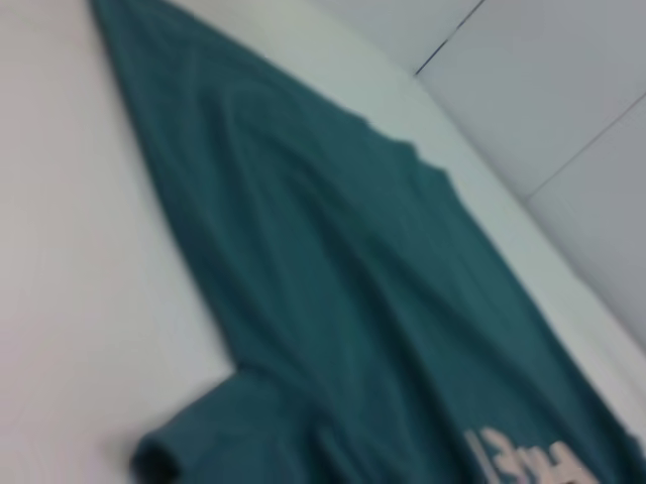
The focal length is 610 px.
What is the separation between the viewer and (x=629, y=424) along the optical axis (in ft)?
2.025

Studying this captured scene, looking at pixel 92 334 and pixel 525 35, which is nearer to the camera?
pixel 92 334

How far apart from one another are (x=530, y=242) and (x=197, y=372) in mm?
765

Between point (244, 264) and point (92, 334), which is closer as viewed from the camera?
point (92, 334)

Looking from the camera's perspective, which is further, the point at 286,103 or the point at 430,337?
the point at 286,103

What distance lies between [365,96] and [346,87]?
51mm

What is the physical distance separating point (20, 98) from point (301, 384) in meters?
0.204

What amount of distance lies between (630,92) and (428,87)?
40.5 centimetres

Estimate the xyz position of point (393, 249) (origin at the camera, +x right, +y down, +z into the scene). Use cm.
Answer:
(6.1, 0.3, 48.7)

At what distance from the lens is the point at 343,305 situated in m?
0.381

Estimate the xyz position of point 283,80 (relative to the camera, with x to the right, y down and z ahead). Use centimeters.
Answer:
(-3.5, -17.2, 63.9)

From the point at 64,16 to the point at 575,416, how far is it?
49.7 cm

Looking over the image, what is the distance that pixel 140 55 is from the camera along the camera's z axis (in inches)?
17.67

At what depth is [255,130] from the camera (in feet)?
1.628

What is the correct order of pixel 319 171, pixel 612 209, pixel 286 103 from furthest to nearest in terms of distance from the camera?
1. pixel 612 209
2. pixel 286 103
3. pixel 319 171

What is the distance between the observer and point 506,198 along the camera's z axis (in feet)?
3.467

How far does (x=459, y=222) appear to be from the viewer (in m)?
0.713

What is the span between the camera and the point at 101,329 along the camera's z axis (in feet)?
0.803

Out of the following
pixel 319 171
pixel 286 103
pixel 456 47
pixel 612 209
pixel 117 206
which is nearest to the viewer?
pixel 117 206

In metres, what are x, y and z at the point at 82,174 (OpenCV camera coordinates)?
(-0.116, -0.035, 0.307)

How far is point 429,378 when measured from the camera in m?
0.358

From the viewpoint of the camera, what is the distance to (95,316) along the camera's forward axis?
248mm

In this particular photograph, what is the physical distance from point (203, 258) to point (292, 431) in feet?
0.332
